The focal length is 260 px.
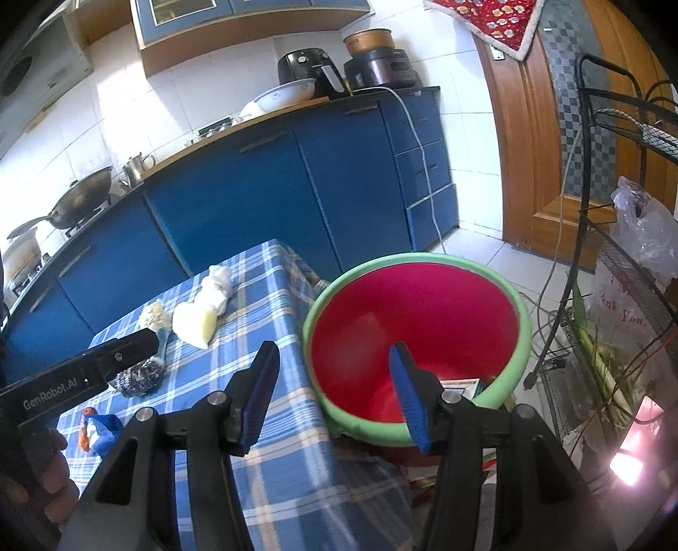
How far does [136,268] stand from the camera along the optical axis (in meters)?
0.570

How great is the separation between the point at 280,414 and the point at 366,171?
2.901ft

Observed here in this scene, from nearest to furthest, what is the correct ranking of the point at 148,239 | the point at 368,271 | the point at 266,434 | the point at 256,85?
1. the point at 266,434
2. the point at 368,271
3. the point at 148,239
4. the point at 256,85

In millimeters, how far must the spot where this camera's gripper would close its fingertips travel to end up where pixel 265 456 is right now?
109

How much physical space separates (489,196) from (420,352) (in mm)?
1051

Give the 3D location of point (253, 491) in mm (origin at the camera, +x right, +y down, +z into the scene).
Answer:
(-58, 148, 130)

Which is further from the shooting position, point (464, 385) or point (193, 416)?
point (464, 385)

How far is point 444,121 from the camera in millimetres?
1007

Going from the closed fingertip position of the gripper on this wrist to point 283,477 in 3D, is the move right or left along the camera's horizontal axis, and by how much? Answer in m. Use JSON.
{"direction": "left", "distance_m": 0.037}

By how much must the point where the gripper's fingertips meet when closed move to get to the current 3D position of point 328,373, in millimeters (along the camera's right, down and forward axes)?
(-10, 79, 179)

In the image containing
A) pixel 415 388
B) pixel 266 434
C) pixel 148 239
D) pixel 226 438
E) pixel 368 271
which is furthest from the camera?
pixel 148 239

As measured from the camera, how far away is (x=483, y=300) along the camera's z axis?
28.8 cm

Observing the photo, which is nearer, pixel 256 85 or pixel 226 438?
pixel 226 438

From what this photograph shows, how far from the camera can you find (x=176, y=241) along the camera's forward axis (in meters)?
0.615

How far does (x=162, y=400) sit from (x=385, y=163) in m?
0.994

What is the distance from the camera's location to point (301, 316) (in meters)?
0.312

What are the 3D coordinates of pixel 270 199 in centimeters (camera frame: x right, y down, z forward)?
(-19.6, -24.2, 73.5)

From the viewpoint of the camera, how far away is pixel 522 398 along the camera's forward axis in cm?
54.5

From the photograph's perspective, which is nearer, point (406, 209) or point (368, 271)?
point (368, 271)

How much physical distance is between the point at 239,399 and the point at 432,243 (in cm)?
130.4

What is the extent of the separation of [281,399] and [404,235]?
1033mm

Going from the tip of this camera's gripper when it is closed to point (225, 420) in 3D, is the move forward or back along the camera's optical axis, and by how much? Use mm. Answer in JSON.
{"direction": "back", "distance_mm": 61}

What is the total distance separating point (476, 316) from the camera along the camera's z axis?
1.020 feet

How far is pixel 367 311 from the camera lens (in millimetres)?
368

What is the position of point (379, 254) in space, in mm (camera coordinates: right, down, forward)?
(180, -110, 1070)

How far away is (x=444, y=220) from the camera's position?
1.243m

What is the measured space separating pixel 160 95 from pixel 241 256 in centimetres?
102.3
